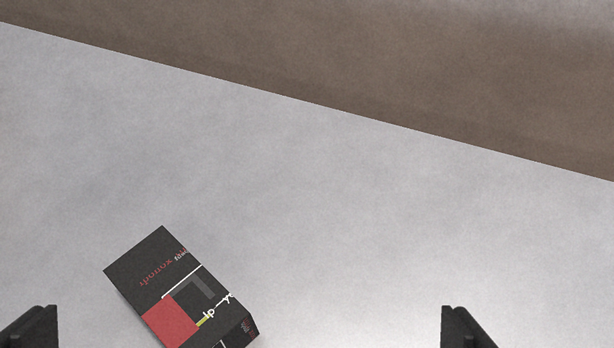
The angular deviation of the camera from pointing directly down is 41°.
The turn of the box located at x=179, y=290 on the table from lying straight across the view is 47°.
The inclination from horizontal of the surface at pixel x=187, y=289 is 0°.
